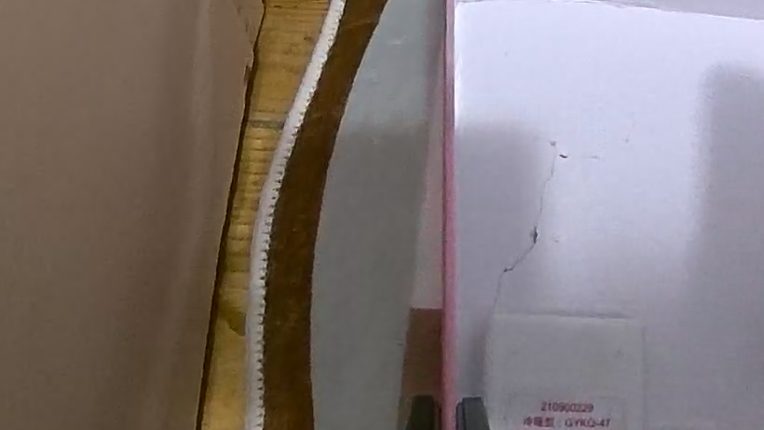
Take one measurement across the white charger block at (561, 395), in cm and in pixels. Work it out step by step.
Physical size ~ 5.3 cm
Edges: (485, 393), (643, 398)
Size in the image = sqrt((643 - 485)**2 + (398 - 393)**2) = 158 px
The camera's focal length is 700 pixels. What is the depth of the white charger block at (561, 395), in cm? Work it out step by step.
Depth = focal length * physical size / size in the image = 700 * 5.3 / 158 = 23.5 cm
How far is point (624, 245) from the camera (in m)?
0.25
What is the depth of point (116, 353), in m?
0.18
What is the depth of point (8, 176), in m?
0.12
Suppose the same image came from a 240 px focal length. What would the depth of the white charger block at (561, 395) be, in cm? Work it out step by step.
Depth = focal length * physical size / size in the image = 240 * 5.3 / 158 = 8.1 cm
